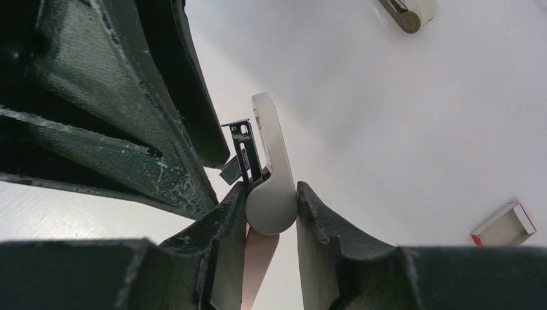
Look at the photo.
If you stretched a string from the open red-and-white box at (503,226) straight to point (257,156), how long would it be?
0.329 m
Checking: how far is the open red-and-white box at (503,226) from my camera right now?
0.310 m
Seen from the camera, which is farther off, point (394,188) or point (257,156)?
point (394,188)
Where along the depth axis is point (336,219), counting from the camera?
0.093 m
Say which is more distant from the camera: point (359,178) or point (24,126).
point (359,178)
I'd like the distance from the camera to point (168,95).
0.098 m
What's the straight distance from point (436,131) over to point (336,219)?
0.277 m
